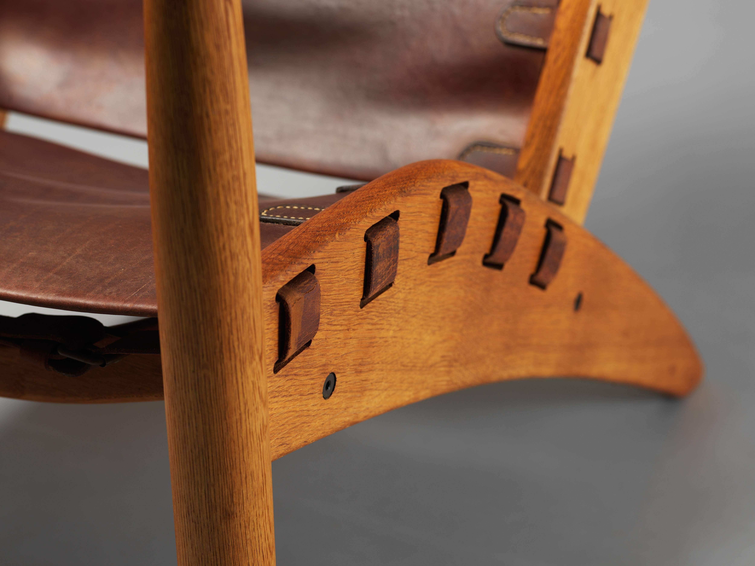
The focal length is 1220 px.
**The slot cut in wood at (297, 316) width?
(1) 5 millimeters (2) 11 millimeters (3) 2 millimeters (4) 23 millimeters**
4

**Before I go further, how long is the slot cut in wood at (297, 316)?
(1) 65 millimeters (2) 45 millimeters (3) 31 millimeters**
1

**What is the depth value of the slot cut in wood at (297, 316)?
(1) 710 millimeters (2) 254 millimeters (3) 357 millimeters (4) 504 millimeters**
1

